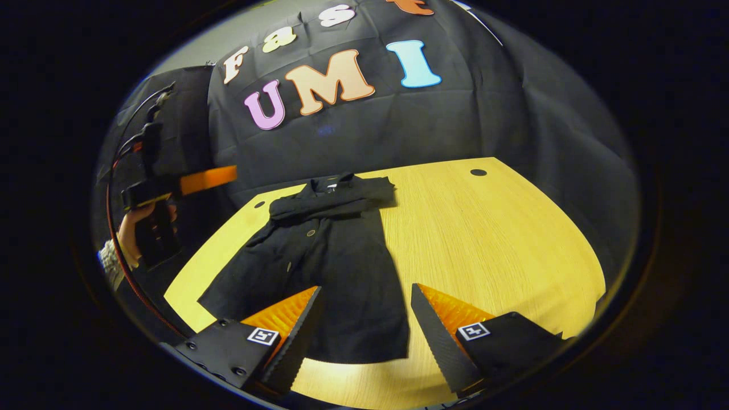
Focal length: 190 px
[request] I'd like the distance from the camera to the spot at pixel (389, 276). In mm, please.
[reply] Roughly 265mm from the viewpoint.
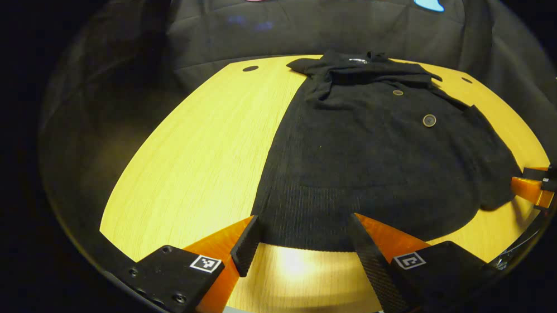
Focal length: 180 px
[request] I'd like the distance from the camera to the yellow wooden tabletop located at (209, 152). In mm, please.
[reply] Roughly 228mm from the viewpoint.
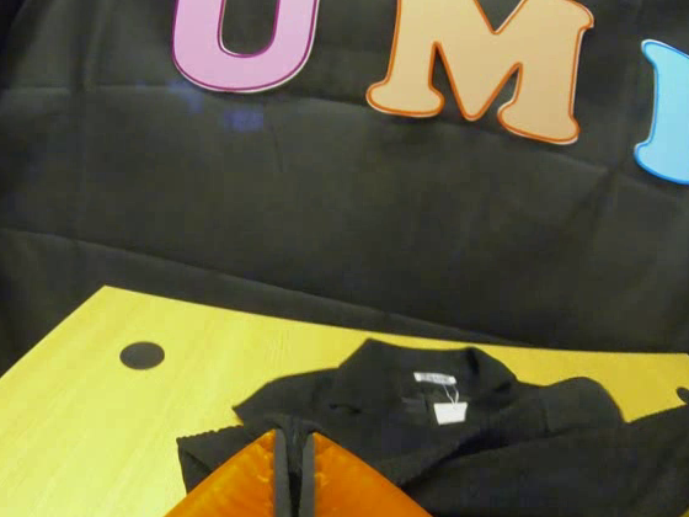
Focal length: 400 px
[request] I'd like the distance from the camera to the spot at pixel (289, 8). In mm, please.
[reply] Roughly 490mm from the viewpoint.
